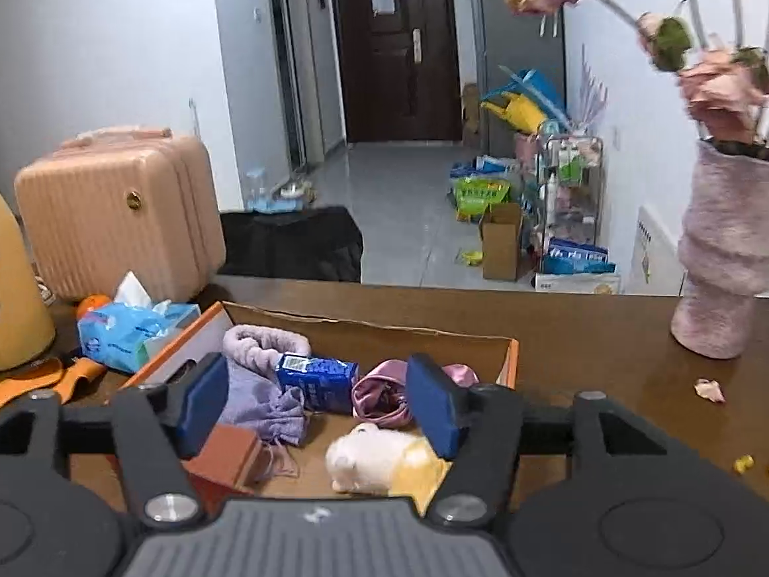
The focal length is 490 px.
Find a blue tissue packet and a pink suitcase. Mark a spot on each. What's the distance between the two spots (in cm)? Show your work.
Blue tissue packet: at (326, 381), depth ≈ 44.1 cm
Pink suitcase: at (120, 201), depth ≈ 61.3 cm
Offset across the image ≈ 32.6 cm
Depth offset = 61.3 - 44.1 = 17.2 cm
Distance = sqrt(offset across the image^2 + depth offset^2) = sqrt(32.6^2 + 17.2^2) = 36.9 cm
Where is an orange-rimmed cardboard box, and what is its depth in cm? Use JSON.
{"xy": [367, 344], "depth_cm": 49.0}
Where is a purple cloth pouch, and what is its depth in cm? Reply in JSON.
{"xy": [378, 395], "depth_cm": 44.2}
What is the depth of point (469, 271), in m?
2.30
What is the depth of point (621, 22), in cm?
135.7
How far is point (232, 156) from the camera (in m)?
2.96
